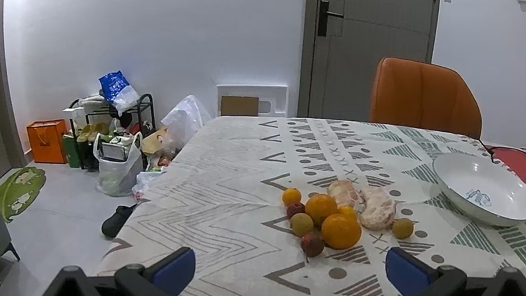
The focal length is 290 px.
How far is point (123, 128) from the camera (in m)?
1.64
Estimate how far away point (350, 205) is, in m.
0.36
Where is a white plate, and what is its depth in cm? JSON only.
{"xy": [490, 193], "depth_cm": 42.7}
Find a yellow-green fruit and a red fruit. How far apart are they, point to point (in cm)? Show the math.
Yellow-green fruit: at (302, 223), depth ~ 31.8 cm
Red fruit: at (313, 244), depth ~ 29.1 cm
Difference in the image plane ~ 2.1 cm
Depth difference = 31.8 - 29.1 = 2.7 cm
Straight-line distance = sqrt(difference in the image plane**2 + depth difference**2) = sqrt(2.1**2 + 2.7**2) = 3.4 cm
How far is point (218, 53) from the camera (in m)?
1.65
